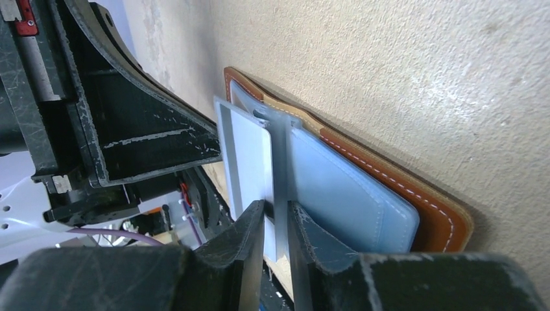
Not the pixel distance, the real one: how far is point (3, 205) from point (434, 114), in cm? roughly 40 cm
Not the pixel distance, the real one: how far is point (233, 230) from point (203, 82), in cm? roughly 17 cm
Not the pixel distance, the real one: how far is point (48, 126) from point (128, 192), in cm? roughly 24 cm
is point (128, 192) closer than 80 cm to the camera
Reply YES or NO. YES
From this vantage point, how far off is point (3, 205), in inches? roughly 11 in
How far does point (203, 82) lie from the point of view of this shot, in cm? roughly 23 cm
